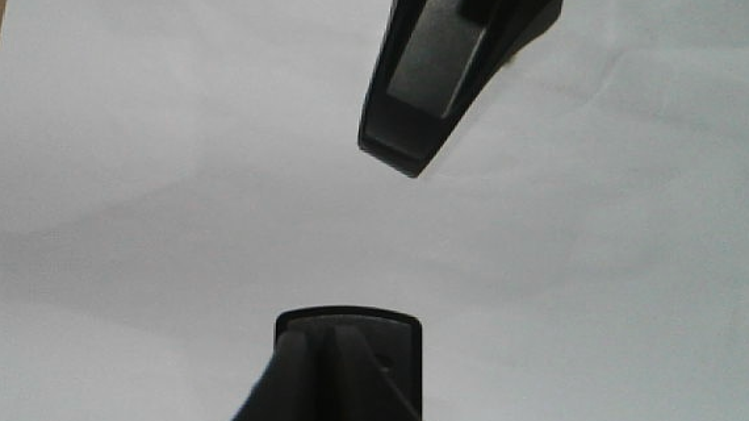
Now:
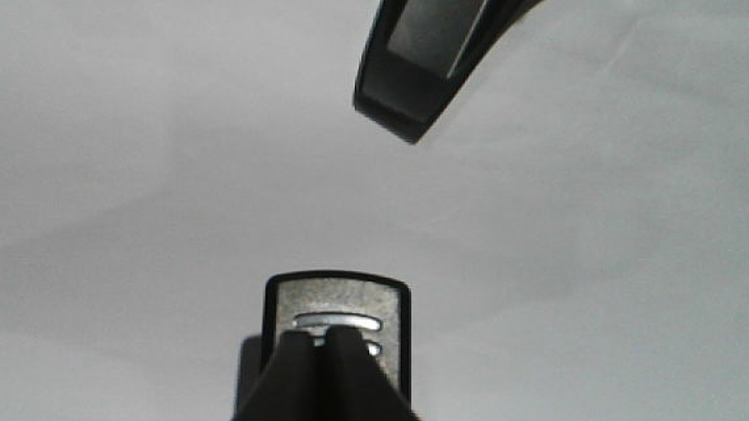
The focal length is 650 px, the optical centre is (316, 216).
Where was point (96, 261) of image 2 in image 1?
[126, 295]
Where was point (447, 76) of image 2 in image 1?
[443, 116]
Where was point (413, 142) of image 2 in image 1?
[413, 176]
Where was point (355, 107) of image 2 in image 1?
[359, 146]
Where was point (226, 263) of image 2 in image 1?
[246, 294]
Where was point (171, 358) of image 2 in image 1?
[197, 383]
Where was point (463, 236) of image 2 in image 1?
[464, 261]
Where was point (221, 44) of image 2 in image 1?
[235, 92]
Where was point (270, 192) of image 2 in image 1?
[284, 227]
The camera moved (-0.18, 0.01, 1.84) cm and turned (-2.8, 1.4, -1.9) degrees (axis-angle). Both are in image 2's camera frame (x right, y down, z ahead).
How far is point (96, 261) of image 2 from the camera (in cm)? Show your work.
In image 1: (126, 295)
Lens distortion: small
With the camera's turn undone = (126, 295) rotated by (2.8, -1.4, 1.9) degrees = (108, 257)
Shift in x = 108 - 96 = 12 px
Pixels from centre = 108 - 316 = -208 px
Depth = (focal length × move right - pixels from centre × move ahead) / shift = (650 × (-0.18) - (-208) × 1.84) / 12 = (-117 - (-382.72)) / 12 = 265.72 / 12 = 22.1 cm
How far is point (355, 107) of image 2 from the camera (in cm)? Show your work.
In image 1: (359, 146)
Lens distortion: small
With the camera's turn undone = (359, 146) rotated by (2.8, -1.4, 1.9) degrees = (346, 115)
Shift in x = 346 - 355 = -9 px, too small to triangulate
Depth ≈ 24.1 cm
